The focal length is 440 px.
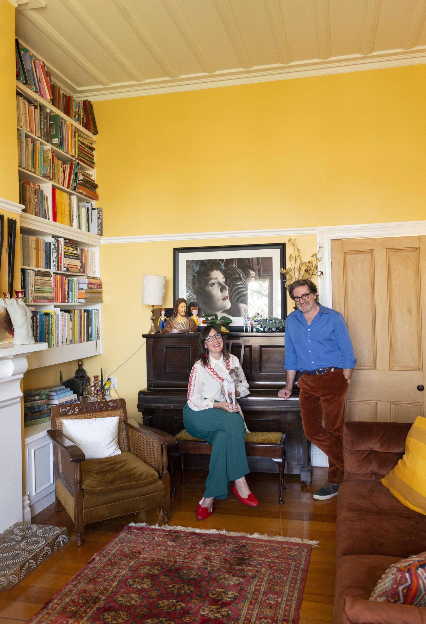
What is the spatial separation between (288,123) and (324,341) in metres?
2.24

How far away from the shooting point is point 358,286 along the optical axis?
4254 mm

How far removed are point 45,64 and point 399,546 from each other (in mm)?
4615

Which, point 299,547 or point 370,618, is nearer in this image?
point 370,618

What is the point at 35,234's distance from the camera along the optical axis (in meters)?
3.98

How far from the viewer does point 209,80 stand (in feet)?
14.7

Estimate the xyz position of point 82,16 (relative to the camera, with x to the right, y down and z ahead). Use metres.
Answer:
(-1.03, -2.33, 3.51)

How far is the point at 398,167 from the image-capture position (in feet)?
13.7

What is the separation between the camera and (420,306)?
4.11 meters

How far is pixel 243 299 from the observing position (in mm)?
4406

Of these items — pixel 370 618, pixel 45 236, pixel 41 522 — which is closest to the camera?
pixel 370 618

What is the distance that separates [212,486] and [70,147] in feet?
11.0

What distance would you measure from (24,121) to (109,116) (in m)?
1.36

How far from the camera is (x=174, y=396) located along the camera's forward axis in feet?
12.7

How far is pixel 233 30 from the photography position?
3.71 meters

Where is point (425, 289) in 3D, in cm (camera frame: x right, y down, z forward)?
(196, -21, 409)

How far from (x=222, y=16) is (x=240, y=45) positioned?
0.42 meters

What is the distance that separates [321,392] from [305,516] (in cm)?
94

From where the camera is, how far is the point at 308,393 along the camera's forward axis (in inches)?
144

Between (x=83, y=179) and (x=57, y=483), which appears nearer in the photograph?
(x=57, y=483)

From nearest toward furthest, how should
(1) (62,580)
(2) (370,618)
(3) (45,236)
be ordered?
1. (2) (370,618)
2. (1) (62,580)
3. (3) (45,236)

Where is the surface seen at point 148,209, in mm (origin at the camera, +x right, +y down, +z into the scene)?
(-684, -1089, 4723)

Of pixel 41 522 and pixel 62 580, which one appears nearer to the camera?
pixel 62 580
